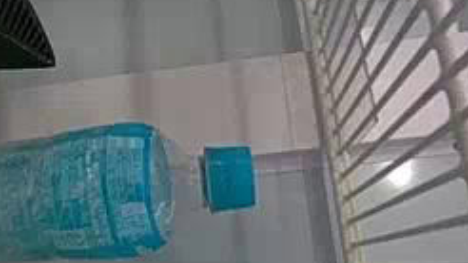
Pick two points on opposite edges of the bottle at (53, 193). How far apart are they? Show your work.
Physical size ~ 5.5 cm
Edge pixels: (49, 138), (59, 257)
Size in pixels = sqrt((59 - 49)**2 + (257 - 138)**2) = 119 px
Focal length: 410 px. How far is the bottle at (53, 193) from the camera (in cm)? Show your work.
Depth = focal length * physical size / size in pixels = 410 * 5.5 / 119 = 18.9 cm
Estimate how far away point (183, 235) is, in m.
0.334
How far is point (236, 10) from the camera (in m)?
0.370
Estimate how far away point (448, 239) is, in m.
0.330
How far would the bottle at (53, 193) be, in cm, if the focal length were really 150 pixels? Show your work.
Depth = focal length * physical size / size in pixels = 150 * 5.5 / 119 = 6.9 cm
